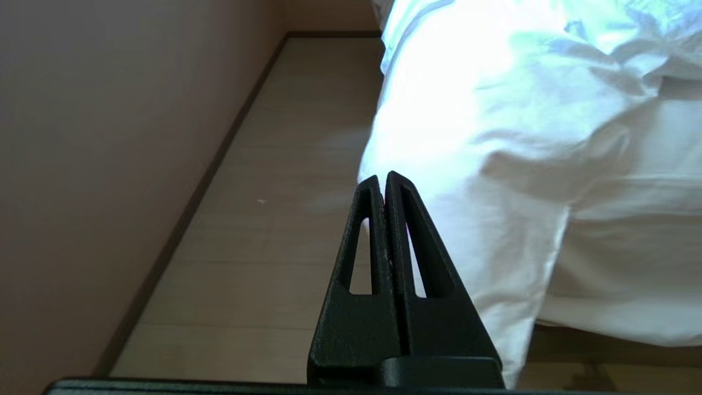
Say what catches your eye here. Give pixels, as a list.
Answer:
- floor (286,181)
- duvet (466,165)

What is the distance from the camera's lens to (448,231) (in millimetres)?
358
